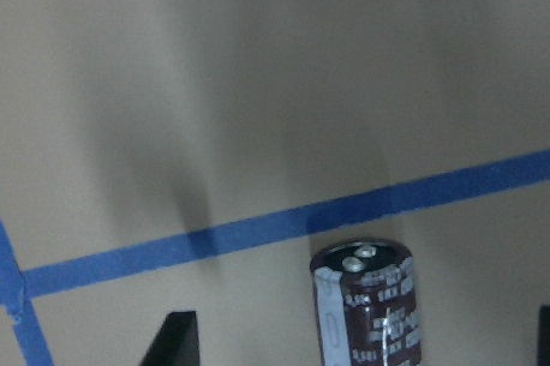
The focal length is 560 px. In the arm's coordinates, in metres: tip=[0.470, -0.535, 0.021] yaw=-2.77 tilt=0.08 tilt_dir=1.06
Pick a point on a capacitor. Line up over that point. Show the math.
Capacitor: pixel (369, 327)
Spot straight below the gripper: (363, 321)
Error right in the image ≈ 0.001 m
Error up in the image ≈ 0.003 m
Image right, in the arm's axes = (cos(yaw), sin(yaw)) = (cos(-2.77), sin(-2.77)) = (-0.932, -0.363)
Image up, in the arm's axes = (-sin(yaw), cos(yaw)) = (0.363, -0.932)
Move = error right * image right + error up * image up = 0.001 * (-0.932, -0.363) + 0.003 * (0.363, -0.932) = (0.000, -0.003) m
New position = tip + move = (0.470, -0.535) + (0.000, -0.003) = (0.470, -0.538) m
Distance to move = sqrt(0.000^2 + (-0.003)^2) = 0.003 m
Lined up before the move (within 0.02 m)? 0.003 < 0.02, so yes
